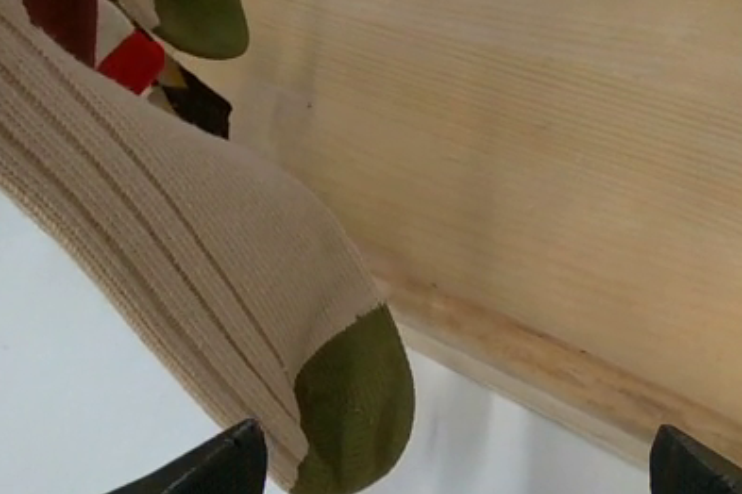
* **the cream sock @ (148, 227) L/R of the fingertips:** left
* **forward fingertip travel left to the cream sock @ (148, 227):** 1.5 inches
